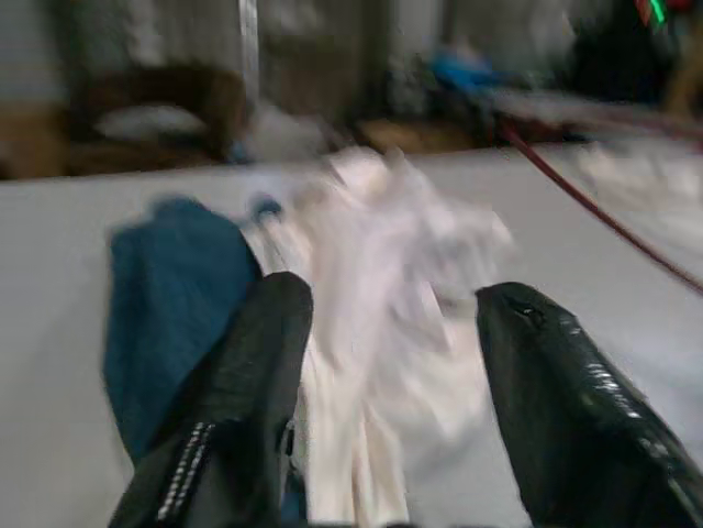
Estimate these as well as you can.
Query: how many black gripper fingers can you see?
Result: there are two black gripper fingers.
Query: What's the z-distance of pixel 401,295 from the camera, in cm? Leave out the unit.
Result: 35.8
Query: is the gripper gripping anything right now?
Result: no, its fingers look open
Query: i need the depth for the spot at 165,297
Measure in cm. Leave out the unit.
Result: 28.6
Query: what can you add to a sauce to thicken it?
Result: a cornstarch slurry
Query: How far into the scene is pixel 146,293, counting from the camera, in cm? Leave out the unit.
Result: 28.7
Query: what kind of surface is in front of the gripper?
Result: it's a plain, light-coloured tabletop in a cluttered room.
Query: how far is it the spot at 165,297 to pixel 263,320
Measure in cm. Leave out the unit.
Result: 23.7
